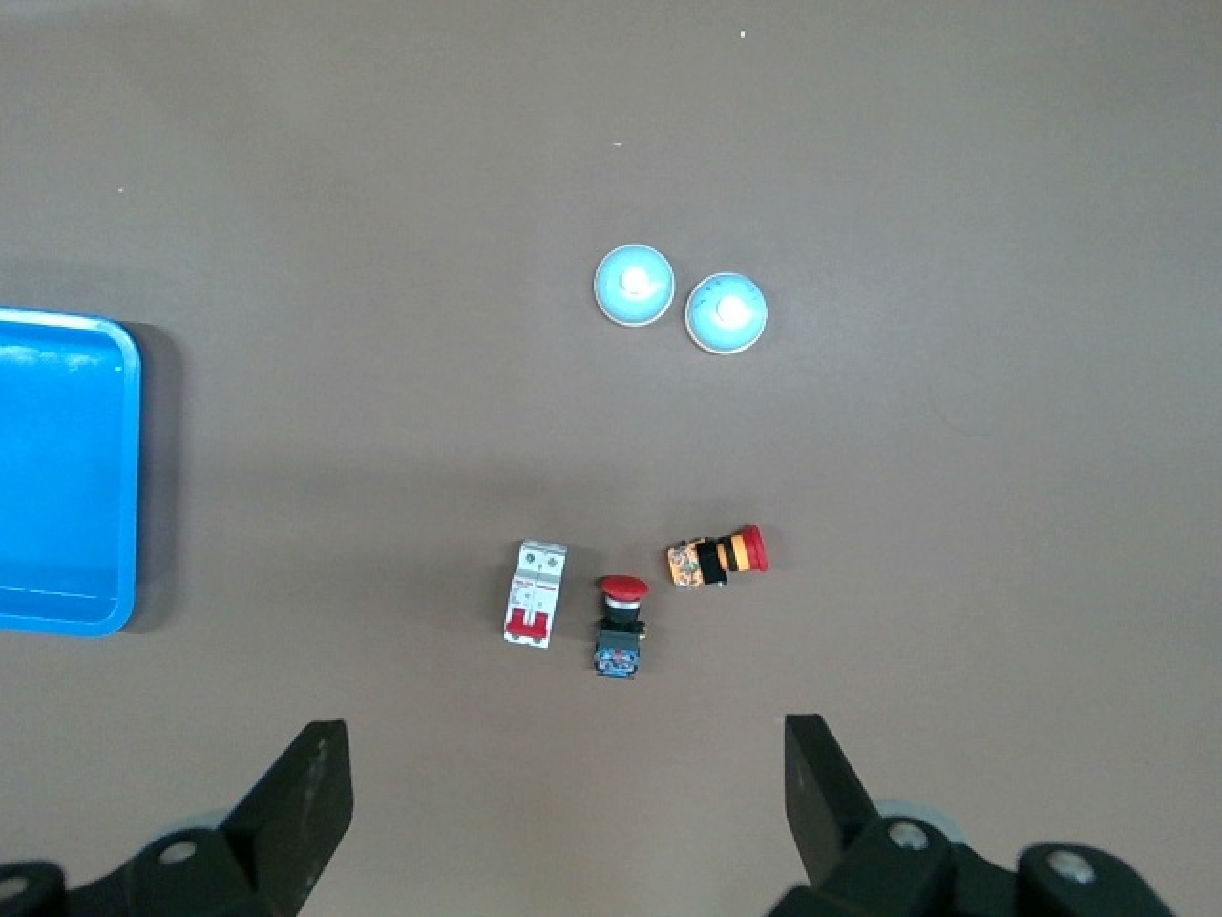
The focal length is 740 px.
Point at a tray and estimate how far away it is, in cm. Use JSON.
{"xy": [69, 367], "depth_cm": 60.8}
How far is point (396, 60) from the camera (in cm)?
58.0
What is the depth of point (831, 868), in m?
0.11
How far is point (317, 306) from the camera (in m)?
0.60
